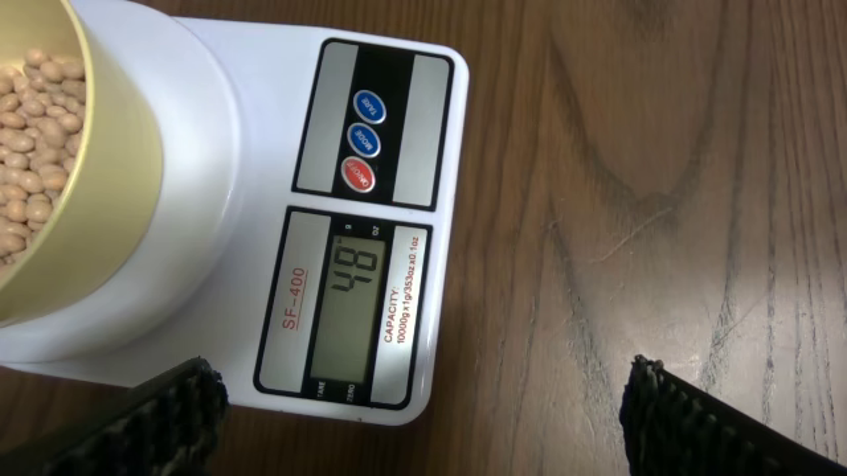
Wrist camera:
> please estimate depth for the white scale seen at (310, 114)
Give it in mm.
Approximately 171 mm.
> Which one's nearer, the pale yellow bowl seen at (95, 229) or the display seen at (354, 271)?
The pale yellow bowl.
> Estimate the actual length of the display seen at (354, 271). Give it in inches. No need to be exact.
Approximately 2 in.
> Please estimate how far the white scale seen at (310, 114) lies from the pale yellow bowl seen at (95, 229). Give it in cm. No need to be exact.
Approximately 8 cm.
